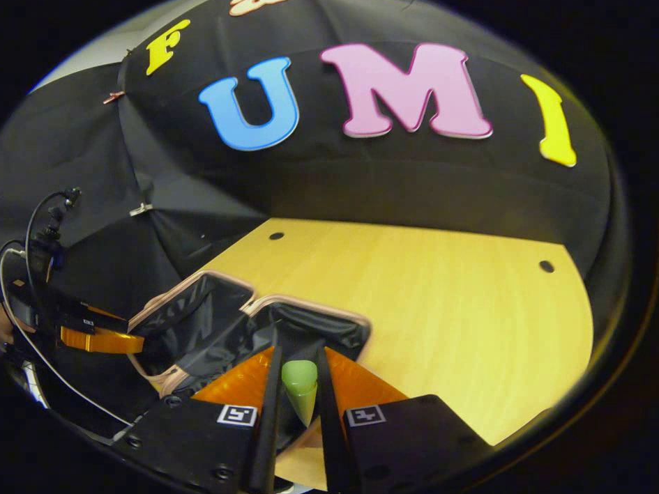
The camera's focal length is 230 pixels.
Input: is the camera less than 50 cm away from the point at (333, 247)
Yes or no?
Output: no
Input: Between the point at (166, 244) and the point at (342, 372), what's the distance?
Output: about 902 mm
